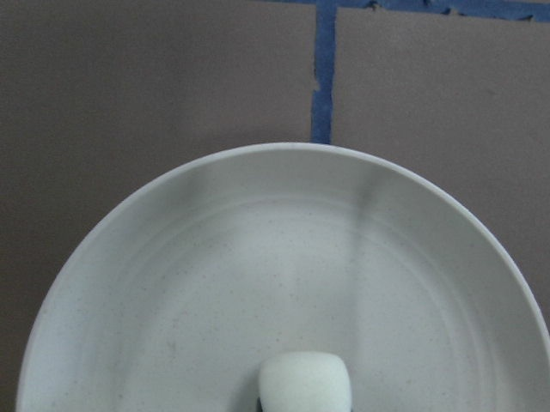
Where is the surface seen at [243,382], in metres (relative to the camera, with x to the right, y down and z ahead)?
(-0.013, 0.073, 0.168)

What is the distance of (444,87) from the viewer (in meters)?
0.187

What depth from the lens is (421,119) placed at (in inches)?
7.29

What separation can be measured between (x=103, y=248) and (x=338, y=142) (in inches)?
4.29

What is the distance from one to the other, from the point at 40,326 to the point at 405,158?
16.4 cm

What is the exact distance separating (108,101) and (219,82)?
0.167ft

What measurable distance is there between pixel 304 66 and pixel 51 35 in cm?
11.7

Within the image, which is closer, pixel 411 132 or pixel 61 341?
pixel 61 341

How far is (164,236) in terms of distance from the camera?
16.6 centimetres

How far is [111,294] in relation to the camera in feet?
0.528

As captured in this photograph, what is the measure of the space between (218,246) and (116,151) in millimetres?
63

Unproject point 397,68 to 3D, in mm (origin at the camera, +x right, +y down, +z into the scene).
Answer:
(57, -66, 187)

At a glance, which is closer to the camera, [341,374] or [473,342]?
[341,374]

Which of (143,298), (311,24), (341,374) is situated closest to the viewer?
(341,374)

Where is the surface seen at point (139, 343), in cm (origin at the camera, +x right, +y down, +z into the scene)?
(-5.7, 5.7, 16.7)

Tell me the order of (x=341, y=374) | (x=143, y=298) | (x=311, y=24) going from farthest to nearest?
(x=311, y=24) → (x=143, y=298) → (x=341, y=374)

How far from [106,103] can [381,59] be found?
0.423 feet

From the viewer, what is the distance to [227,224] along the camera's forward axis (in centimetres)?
17.2

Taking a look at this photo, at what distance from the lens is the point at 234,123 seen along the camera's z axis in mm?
182

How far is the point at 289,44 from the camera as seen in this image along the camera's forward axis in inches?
7.36

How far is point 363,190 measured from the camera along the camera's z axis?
6.58 inches

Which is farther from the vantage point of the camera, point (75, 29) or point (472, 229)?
point (75, 29)

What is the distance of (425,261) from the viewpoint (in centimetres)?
17.2
